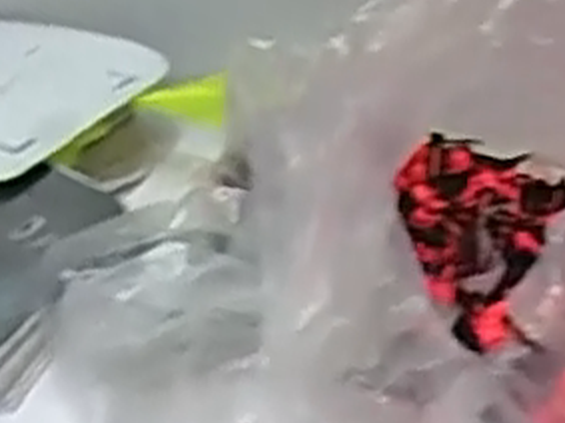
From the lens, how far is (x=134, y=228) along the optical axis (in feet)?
2.88

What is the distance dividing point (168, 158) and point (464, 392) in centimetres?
45.9

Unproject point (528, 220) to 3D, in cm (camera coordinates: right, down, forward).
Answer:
(17.2, 0.6, 88.3)

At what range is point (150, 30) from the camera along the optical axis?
1270 millimetres

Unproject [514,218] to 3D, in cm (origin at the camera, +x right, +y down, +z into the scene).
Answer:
(16.2, 0.5, 88.2)

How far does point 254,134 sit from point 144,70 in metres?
0.34

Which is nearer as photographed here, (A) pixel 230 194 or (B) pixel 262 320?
(B) pixel 262 320

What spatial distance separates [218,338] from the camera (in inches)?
29.12

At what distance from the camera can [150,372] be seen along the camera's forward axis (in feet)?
2.35

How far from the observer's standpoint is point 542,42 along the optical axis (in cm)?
76.0

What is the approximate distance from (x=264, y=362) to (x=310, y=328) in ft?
0.19

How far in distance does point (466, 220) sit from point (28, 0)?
548 mm

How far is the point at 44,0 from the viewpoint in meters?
1.25

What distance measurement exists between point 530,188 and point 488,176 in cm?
4.7

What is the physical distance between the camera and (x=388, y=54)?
70.6cm

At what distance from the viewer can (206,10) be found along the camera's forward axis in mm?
1229

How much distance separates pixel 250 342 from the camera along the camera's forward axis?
0.74 metres

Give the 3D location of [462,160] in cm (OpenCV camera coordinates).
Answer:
(14.1, -4.0, 98.7)

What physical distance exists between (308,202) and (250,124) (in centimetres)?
9.4
